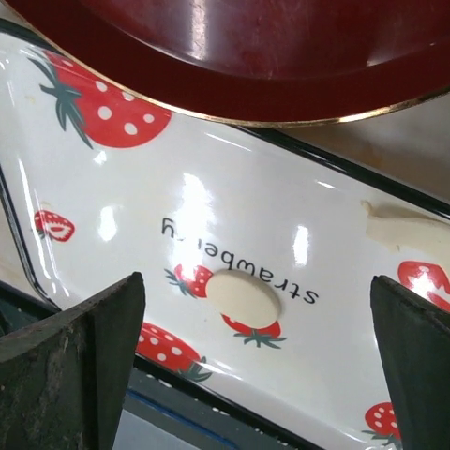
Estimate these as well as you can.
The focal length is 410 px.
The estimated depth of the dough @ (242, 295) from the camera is 265 mm.
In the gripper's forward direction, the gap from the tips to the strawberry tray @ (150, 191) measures 93 mm.
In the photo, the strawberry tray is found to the left of the gripper.
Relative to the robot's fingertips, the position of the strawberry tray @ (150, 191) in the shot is higher.
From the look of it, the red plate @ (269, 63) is 168 mm from the camera.
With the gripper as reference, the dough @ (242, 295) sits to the left.
